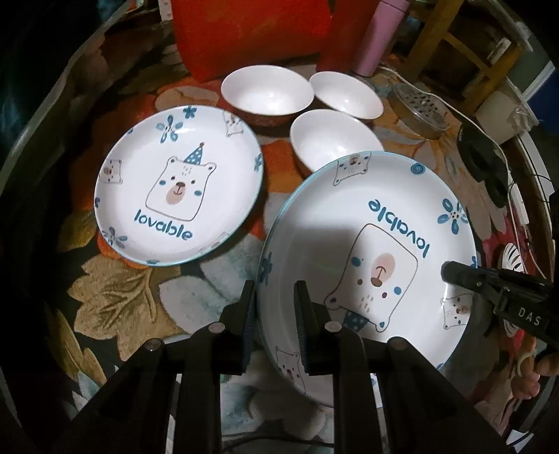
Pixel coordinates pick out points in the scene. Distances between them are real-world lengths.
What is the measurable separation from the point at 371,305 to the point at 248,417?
165 mm

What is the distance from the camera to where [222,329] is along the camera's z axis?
75 mm

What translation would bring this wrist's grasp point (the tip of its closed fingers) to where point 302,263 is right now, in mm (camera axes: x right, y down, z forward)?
(16, -15, 10)

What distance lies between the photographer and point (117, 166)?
0.616 feet

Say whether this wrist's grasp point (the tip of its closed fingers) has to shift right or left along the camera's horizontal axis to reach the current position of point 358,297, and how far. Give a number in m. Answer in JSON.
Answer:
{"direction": "right", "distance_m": 0.058}

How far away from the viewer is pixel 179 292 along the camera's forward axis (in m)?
0.186

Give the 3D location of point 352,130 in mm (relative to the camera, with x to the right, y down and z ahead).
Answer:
(88, -123, 227)

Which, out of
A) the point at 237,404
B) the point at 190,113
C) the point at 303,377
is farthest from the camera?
the point at 190,113

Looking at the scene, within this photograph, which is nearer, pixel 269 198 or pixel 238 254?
pixel 238 254

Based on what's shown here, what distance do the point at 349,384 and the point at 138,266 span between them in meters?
0.214

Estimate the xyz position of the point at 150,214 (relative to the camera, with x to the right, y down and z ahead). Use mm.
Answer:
(-133, -20, 195)

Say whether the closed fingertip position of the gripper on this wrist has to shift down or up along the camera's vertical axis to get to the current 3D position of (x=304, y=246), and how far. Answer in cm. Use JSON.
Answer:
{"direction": "up", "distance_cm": 2.6}

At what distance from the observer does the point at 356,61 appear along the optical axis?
32.0 centimetres

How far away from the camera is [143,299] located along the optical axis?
0.582ft

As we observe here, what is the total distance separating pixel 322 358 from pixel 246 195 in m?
0.158

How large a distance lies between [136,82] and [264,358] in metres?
0.485

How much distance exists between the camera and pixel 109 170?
179 millimetres

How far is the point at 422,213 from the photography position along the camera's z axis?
0.150 meters

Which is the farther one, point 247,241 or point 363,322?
point 247,241

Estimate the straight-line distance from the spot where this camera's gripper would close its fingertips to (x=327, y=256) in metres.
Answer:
0.041

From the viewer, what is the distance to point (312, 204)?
0.136m

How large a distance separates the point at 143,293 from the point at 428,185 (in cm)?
27.6

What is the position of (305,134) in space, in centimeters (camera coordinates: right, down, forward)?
(3.0, -11.0, 22.1)

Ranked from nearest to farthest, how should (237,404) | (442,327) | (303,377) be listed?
(303,377)
(442,327)
(237,404)

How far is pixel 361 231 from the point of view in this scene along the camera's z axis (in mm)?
150

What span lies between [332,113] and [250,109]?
0.346ft

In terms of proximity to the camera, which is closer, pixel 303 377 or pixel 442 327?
pixel 303 377
